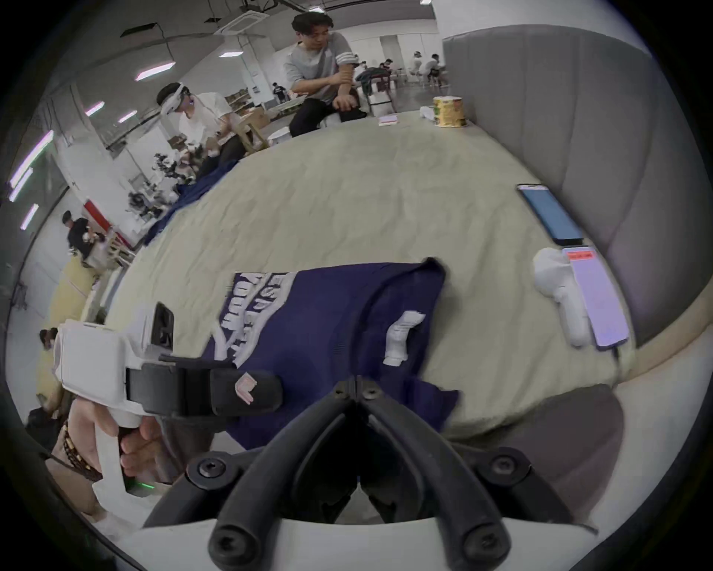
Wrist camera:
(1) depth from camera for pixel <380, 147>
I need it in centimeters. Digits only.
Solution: 52.9
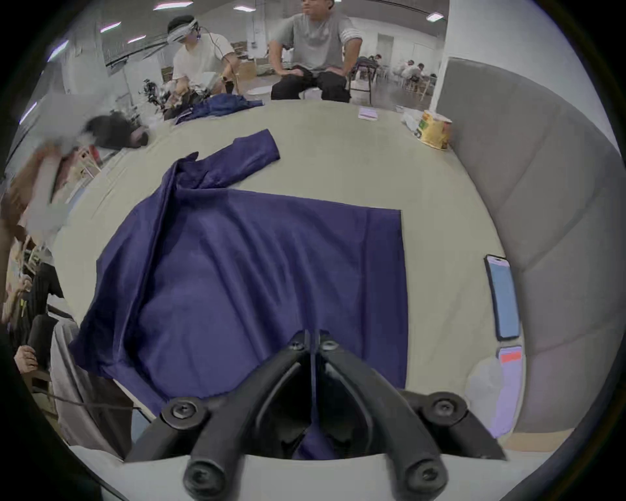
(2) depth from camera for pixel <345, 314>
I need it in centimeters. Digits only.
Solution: 21.0
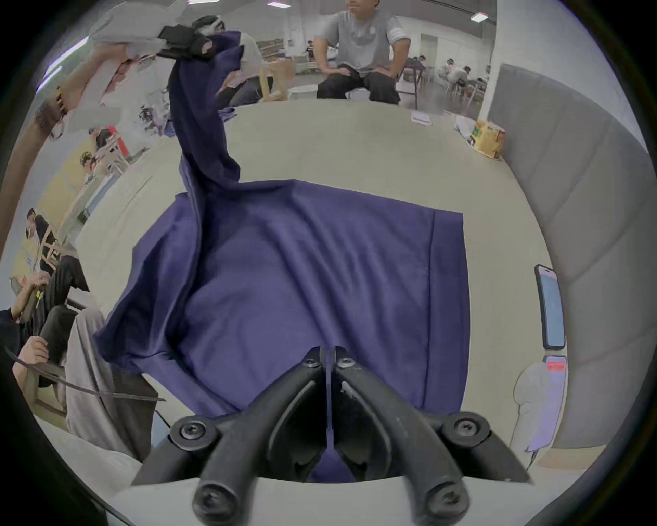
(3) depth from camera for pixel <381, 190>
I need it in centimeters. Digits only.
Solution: 32.8
